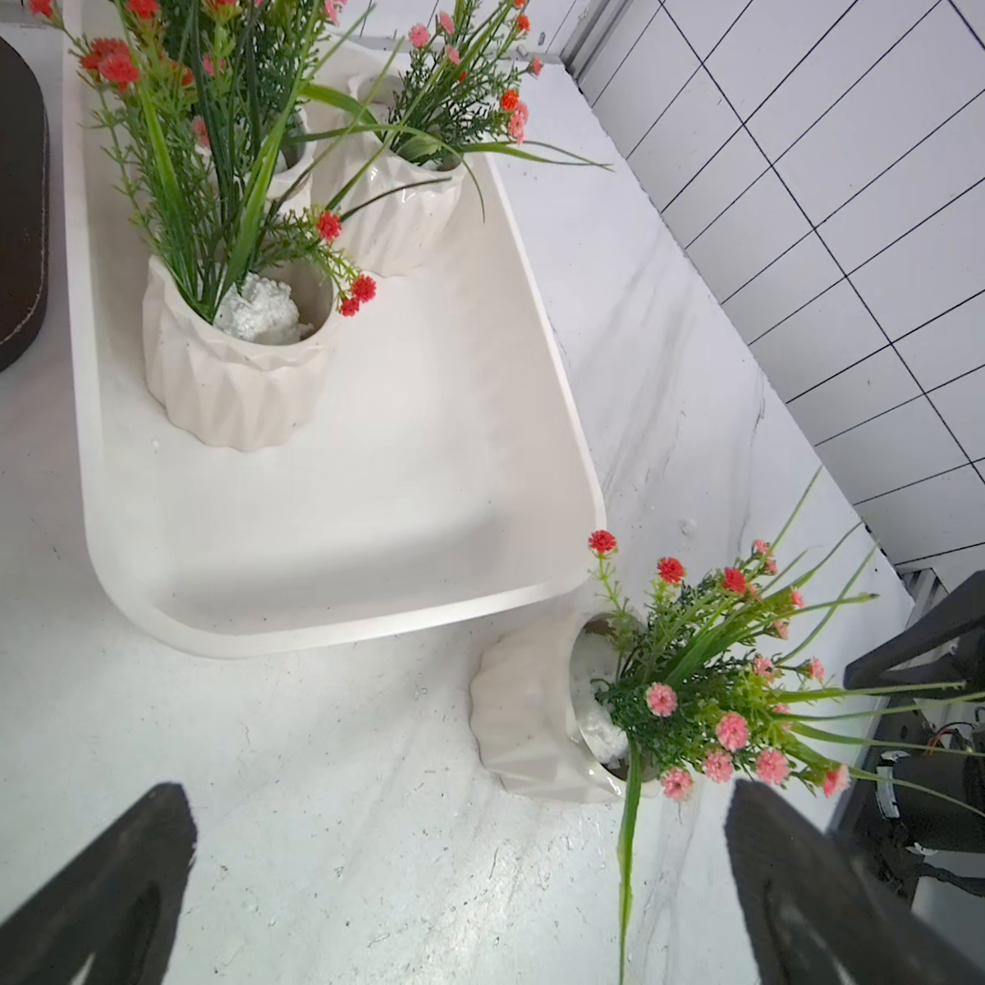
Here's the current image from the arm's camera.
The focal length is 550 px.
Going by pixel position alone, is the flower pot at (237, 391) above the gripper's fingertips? yes
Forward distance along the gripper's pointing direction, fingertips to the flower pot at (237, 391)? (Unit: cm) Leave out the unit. 18.4
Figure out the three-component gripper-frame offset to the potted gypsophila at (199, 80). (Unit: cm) 9.0 to the left, 12.4 up, 18.5 forward
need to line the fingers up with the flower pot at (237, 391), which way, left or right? left
